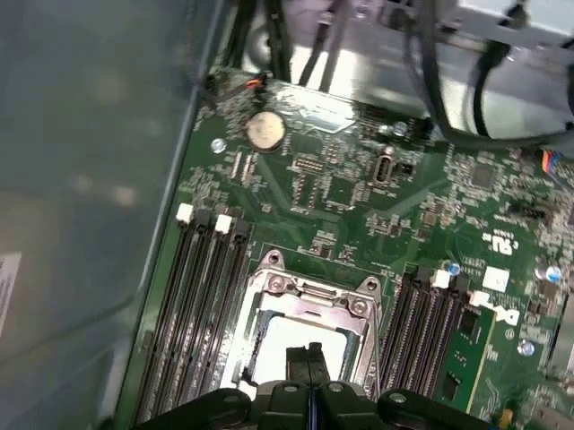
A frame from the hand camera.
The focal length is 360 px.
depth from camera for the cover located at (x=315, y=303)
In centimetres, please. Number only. 19.1
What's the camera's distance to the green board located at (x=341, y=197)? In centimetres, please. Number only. 19.7
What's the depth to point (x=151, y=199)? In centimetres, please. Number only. 17.5
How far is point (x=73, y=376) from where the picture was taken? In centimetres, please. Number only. 14.5
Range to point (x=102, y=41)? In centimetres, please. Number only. 10.4
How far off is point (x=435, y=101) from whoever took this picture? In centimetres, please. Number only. 15.5
